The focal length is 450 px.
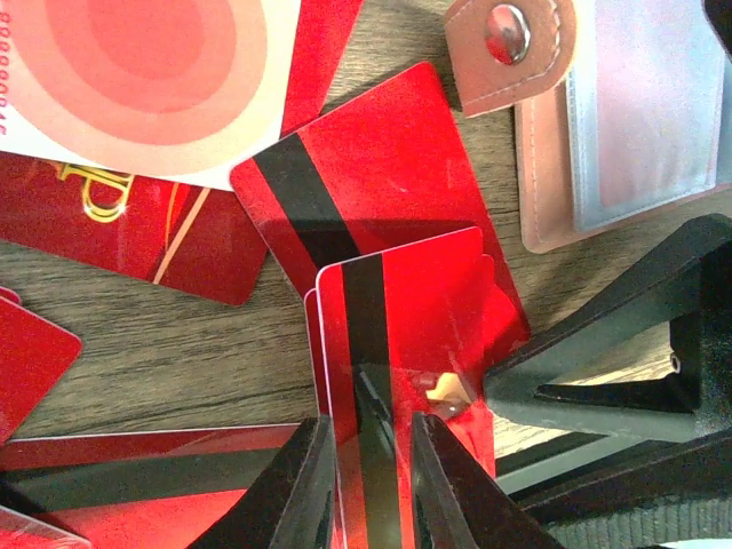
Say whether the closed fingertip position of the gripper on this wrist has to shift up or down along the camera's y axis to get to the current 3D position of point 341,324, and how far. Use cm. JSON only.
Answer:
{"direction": "up", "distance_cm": 2.4}

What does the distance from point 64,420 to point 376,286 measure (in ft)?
0.239

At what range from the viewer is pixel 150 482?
10.3 centimetres

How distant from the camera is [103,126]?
0.082m

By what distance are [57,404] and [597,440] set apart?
0.165 metres

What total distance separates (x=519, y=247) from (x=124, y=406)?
0.354 feet

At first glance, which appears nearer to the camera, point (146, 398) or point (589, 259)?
point (146, 398)

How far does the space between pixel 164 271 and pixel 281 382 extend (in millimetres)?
38

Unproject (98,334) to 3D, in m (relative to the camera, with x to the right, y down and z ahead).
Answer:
(-0.056, 0.012, 0.092)

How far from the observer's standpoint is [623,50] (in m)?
0.113

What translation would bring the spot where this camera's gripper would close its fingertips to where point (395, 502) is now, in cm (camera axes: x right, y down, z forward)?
(0.6, 2.2, 1.8)

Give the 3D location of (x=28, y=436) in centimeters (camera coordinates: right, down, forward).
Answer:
(-7.1, 3.3, 9.2)

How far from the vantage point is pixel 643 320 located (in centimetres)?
11.8

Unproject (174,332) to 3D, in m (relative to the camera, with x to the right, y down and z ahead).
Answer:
(-0.043, 0.012, 0.098)

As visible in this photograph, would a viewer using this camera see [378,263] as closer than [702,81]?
Yes

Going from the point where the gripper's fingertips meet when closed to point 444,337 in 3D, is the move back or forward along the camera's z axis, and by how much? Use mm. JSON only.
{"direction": "forward", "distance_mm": 24}

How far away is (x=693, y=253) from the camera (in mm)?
113

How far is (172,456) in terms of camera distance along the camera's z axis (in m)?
0.103

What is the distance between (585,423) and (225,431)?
101 millimetres

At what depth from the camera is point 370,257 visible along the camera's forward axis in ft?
0.342

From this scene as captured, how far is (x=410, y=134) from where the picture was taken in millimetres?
106

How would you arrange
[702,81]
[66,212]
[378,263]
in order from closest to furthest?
[66,212] → [378,263] → [702,81]

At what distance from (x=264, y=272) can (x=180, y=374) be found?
0.030 metres

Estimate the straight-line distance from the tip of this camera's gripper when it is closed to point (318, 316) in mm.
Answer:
30

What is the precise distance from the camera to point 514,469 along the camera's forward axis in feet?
0.489

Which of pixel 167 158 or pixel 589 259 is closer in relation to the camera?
pixel 167 158

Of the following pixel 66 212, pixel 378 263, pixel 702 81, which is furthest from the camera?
pixel 702 81
